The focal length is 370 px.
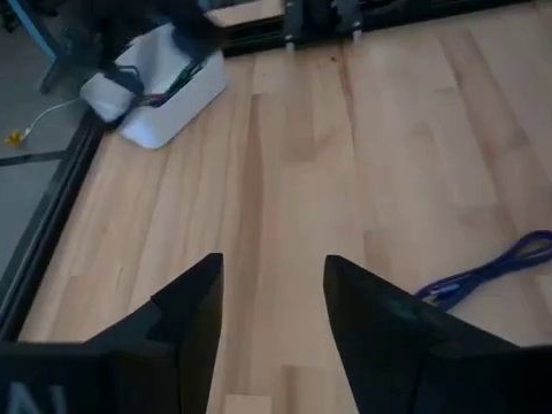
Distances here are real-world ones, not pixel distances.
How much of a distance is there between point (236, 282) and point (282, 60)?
40.1 centimetres

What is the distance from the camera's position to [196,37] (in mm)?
308

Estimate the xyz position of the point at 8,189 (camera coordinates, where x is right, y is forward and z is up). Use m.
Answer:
(-1.520, 1.988, 0.102)

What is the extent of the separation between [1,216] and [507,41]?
2232 mm

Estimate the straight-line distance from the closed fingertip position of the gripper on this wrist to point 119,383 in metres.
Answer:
0.076

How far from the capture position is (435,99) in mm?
504

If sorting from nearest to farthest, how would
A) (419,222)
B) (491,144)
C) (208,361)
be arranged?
(208,361) < (419,222) < (491,144)

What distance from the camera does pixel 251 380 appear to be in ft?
1.093

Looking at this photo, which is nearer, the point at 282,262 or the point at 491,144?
the point at 282,262

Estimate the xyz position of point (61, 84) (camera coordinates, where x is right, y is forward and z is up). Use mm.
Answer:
(-1564, 2589, 894)

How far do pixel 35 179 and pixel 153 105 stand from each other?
188.8cm

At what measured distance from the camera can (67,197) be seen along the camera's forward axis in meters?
0.509

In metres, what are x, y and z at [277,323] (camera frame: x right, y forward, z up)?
(0.001, 0.360, -0.113)

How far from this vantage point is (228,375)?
339 mm

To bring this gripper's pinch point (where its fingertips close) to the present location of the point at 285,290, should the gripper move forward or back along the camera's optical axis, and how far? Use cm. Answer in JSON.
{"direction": "forward", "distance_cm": 27.0}

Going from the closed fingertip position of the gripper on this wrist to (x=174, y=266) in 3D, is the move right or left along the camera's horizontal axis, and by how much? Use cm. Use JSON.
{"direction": "left", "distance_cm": 11.8}

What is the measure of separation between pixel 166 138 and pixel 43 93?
2.633m

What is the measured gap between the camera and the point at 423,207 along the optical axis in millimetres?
410

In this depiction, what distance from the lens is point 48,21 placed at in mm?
3235

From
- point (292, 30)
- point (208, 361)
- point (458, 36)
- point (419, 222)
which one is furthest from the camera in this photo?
point (292, 30)

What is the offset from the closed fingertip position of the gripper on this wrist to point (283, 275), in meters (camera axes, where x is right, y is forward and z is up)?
(0.006, 0.280, -0.051)

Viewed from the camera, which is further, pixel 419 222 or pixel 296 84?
pixel 296 84

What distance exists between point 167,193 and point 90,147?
0.609 feet

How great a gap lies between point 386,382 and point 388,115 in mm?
474

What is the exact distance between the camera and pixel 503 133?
45.0 centimetres

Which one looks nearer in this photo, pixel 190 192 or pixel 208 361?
pixel 208 361

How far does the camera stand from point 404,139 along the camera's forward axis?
1.551ft
